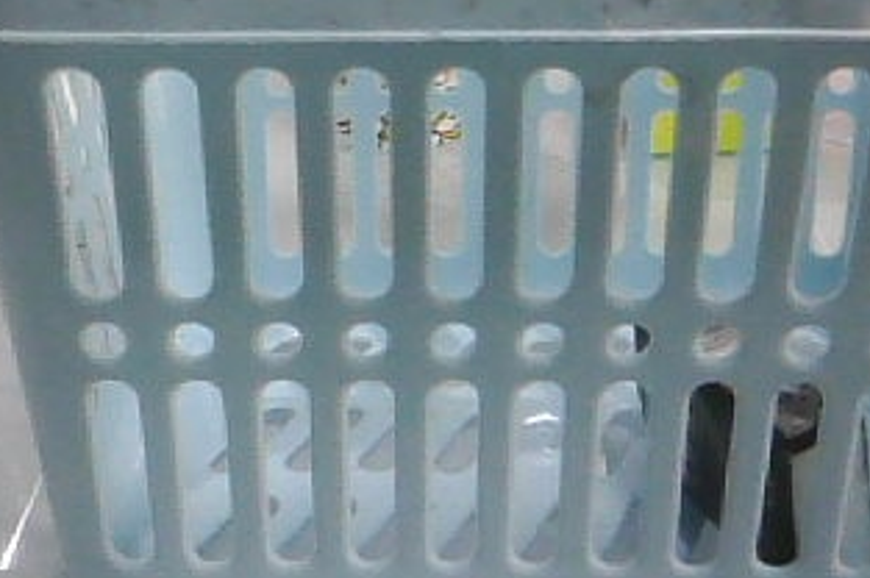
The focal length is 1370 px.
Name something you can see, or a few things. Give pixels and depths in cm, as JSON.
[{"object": "dark tissue pack", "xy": [776, 526], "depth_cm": 32.7}]
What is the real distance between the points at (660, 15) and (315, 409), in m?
0.120
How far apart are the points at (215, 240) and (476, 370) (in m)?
0.064
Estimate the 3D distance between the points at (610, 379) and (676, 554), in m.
0.054
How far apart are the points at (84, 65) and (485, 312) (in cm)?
9.7
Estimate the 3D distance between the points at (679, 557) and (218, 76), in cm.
15.7
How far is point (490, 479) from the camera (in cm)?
31.4
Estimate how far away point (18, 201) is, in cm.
28.7
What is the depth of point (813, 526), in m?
0.319
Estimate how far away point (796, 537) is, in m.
0.322
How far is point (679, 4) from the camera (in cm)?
24.2
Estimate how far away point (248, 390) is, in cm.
30.3
